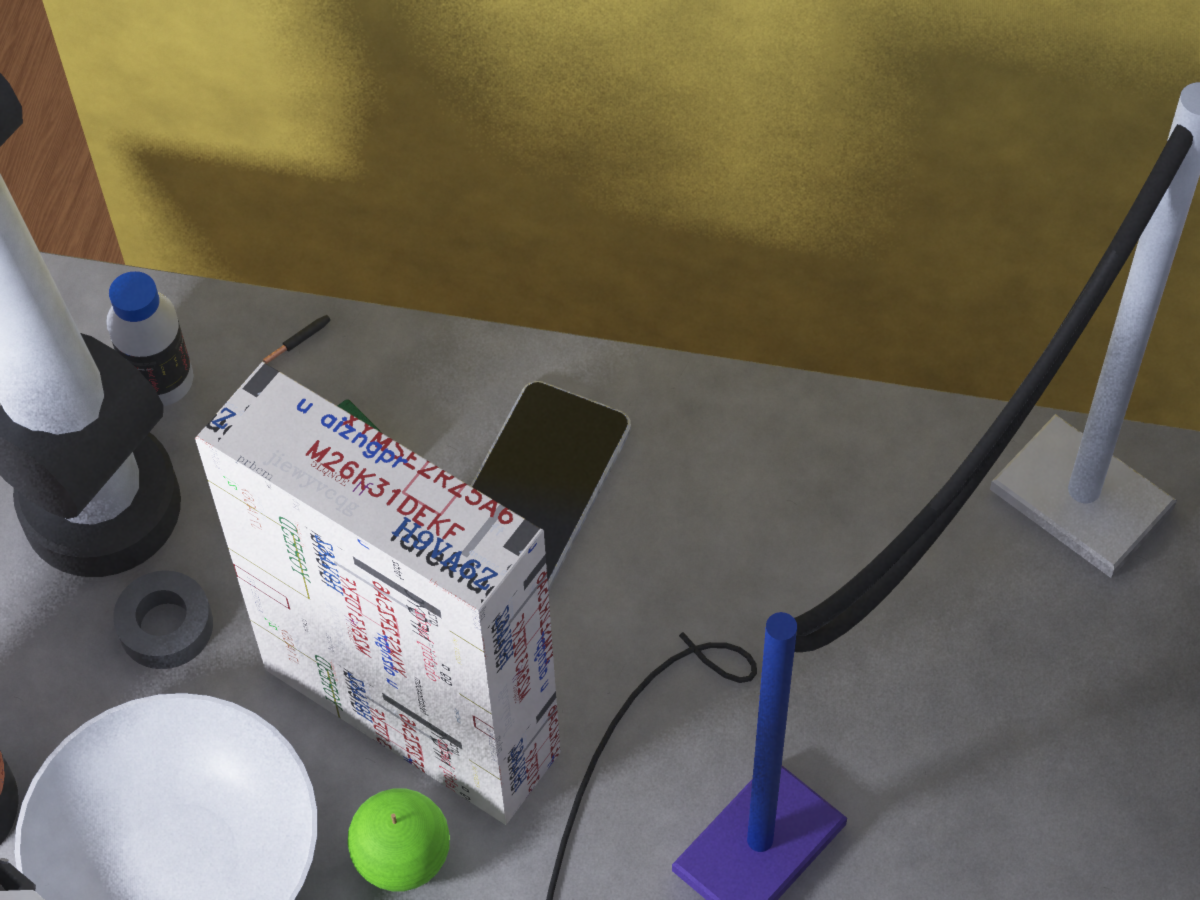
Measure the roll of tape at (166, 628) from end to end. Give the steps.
True span ≈ 6.4 cm
Edge pixels: (145, 574), (181, 664)
Span in the image = √((181 - 145)² + (664 - 574)²) = 97 px
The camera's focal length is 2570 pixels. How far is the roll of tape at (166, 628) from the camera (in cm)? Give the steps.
Distance = focal length · true span / span in the image = 2570 · 6.4 / 97 = 169.6 cm
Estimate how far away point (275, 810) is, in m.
1.543
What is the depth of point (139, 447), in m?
1.649
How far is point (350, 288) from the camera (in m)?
2.042
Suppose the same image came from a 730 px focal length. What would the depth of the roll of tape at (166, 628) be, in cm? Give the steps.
Distance = focal length · true span / span in the image = 730 · 6.4 / 97 = 48.2 cm
